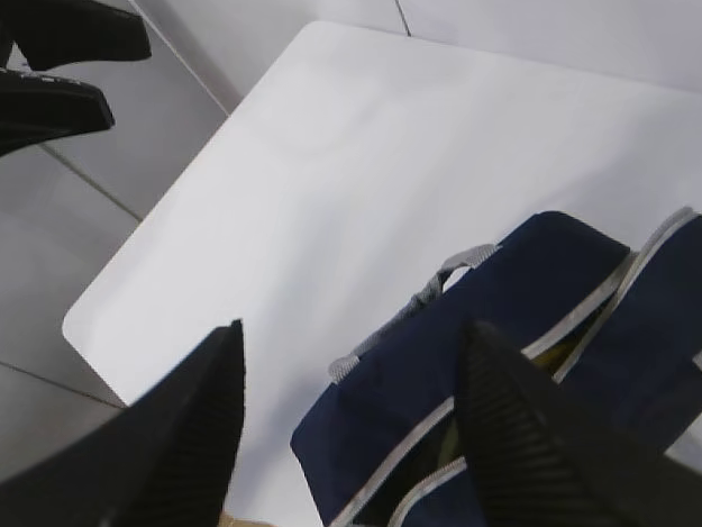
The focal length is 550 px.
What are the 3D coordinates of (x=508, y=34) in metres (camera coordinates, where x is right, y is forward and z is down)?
(0.160, 0.554, -0.233)

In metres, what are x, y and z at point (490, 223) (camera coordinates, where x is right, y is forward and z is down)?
(0.129, 0.509, -0.038)

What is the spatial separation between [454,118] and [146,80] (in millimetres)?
697

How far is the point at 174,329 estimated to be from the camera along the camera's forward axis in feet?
1.966

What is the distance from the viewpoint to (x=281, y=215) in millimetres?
608

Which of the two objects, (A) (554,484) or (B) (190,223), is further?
(B) (190,223)

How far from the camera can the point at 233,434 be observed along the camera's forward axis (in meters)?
0.111

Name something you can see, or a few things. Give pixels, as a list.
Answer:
- lunch bag [520, 298]

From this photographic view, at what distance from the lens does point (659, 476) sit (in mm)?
67

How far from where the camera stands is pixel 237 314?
577 millimetres

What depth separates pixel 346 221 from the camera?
571 millimetres

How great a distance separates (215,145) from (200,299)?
0.682 feet

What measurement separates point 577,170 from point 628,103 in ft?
0.248

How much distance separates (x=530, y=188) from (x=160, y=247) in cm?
42.3

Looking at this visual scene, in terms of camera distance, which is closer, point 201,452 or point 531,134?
point 201,452

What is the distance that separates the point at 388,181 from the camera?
0.570m

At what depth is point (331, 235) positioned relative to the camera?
572 millimetres

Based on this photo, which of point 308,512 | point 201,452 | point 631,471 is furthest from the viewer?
point 308,512
